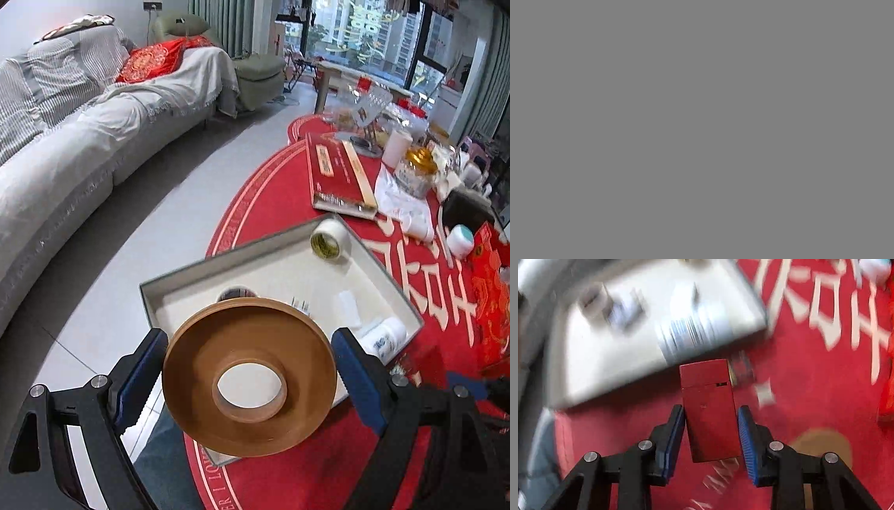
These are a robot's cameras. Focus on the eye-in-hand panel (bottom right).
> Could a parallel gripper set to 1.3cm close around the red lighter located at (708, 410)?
No
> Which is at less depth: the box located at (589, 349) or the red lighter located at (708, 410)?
The red lighter
